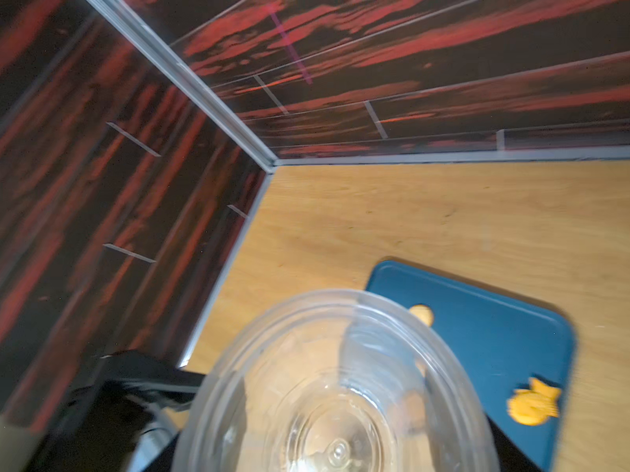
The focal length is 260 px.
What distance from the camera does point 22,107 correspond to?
519 mm

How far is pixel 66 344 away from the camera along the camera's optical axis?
23.98 inches

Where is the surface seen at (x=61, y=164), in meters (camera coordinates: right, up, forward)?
(-0.507, 0.134, 0.566)

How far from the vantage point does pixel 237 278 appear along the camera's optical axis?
748 millimetres

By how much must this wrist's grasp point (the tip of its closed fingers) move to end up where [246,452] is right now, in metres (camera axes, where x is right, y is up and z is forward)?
(-0.034, -0.029, 0.011)

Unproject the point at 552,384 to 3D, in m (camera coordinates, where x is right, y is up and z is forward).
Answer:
(0.302, -0.176, 0.318)

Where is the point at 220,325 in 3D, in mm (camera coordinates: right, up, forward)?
(-244, -217, 710)

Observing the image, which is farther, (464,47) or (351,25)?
(351,25)

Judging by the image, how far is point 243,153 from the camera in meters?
0.865

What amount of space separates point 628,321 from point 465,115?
353mm

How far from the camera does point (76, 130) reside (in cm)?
57.4

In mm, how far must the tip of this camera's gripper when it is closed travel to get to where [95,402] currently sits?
151

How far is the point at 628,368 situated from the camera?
288 mm

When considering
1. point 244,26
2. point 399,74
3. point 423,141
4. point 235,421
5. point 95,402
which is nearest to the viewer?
point 235,421

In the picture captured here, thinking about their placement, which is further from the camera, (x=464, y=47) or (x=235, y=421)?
(x=464, y=47)

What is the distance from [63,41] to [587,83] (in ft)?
2.927

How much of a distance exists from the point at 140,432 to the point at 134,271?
1.973ft

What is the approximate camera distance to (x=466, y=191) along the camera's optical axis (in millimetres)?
481

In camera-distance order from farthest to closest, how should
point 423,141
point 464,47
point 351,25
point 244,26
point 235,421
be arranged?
point 423,141
point 244,26
point 351,25
point 464,47
point 235,421

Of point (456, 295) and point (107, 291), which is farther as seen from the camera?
point (107, 291)

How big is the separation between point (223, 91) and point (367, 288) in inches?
22.99

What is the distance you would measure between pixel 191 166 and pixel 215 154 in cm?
7.9

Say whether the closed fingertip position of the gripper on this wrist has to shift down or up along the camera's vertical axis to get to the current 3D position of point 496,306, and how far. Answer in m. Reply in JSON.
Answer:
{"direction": "down", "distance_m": 0.050}

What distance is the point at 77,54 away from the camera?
22.07 inches

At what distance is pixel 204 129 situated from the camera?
766mm

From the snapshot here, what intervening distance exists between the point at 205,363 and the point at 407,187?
626 mm

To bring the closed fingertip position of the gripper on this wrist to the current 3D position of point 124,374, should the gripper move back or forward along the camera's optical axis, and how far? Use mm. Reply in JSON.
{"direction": "forward", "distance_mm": 77}
